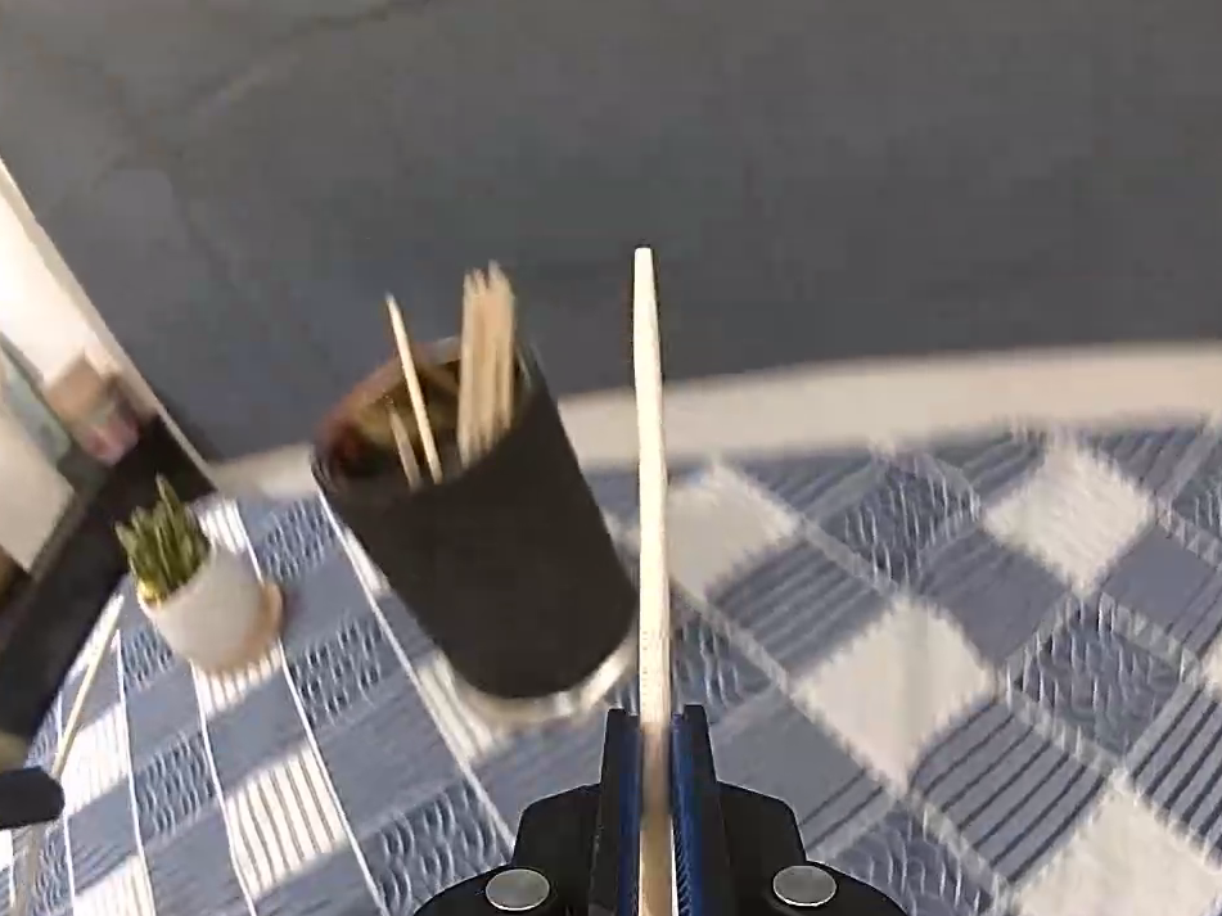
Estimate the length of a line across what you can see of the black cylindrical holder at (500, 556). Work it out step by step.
Physical span ≈ 9.6 cm
Edges: (384, 575), (582, 476)
Apparent span = sqrt((582 - 384)^2 + (575 - 476)^2) = 221 px
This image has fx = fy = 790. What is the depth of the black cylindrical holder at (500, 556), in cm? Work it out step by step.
Distance from the camera = focal length * physical span / apparent span = 790 * 9.6 / 221 = 34.3 cm
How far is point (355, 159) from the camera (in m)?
0.44
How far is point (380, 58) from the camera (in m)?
0.38
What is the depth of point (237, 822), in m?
0.39
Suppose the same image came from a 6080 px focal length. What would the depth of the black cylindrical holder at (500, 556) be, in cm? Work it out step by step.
Distance from the camera = focal length * physical span / apparent span = 6080 * 9.6 / 221 = 264.1 cm
